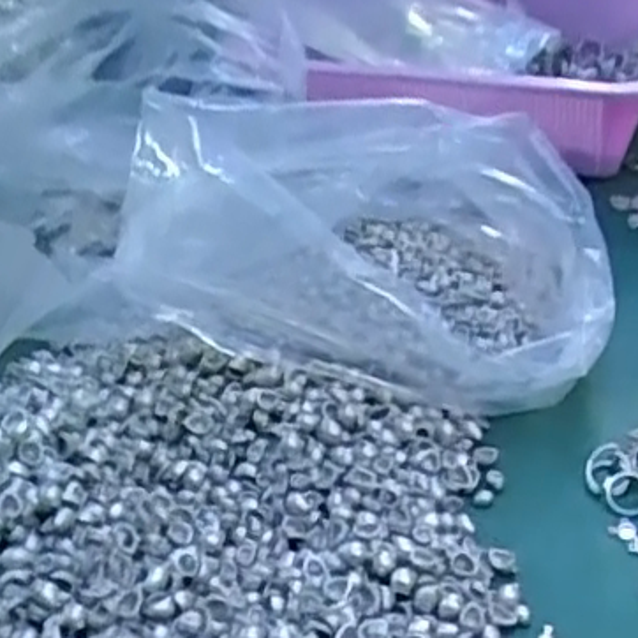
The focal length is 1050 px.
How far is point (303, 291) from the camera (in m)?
0.463
